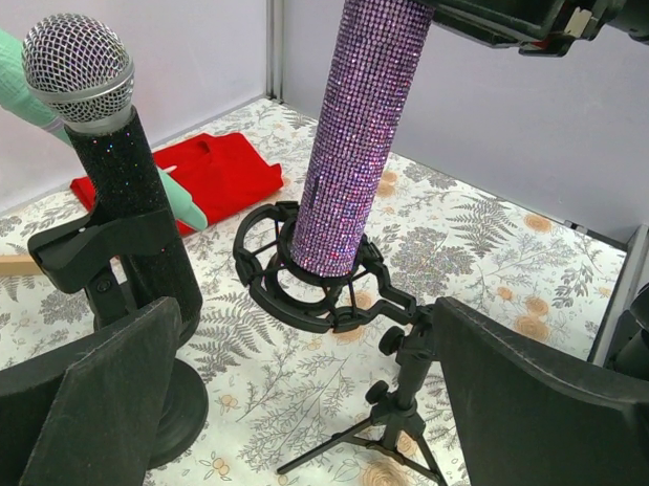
Q: the depth at the small tripod stand near (404, 398)? Answer in millimeters. No need to be exact. Answer in a sentence.
A: From the viewpoint of this photo, the small tripod stand near (404, 398) is 330 mm away.
Q: Tell me which of the black microphone near (121, 189) and the purple microphone near (357, 146) sits nearer to the lens. Answer in a sentence.
A: In the comparison between the black microphone near (121, 189) and the purple microphone near (357, 146), the closer to the camera is the purple microphone.
Q: does the spot at pixel (502, 237) exceed 1600 mm in distance from the camera
(Y/N)
A: N
Q: How far back from the lens is the spot at pixel (572, 382)? Answer in millimeters. No need to be exact. Answer in a sentence.
A: The spot at pixel (572, 382) has a depth from the camera of 76 mm.
Q: What's the length of the vector from the small tripod stand near (404, 398) to the black microphone near (121, 189)? Answer in millimeters. No need to be exact. Answer in a sentence.
A: distance from the small tripod stand near (404, 398) to the black microphone near (121, 189) is roughly 240 mm
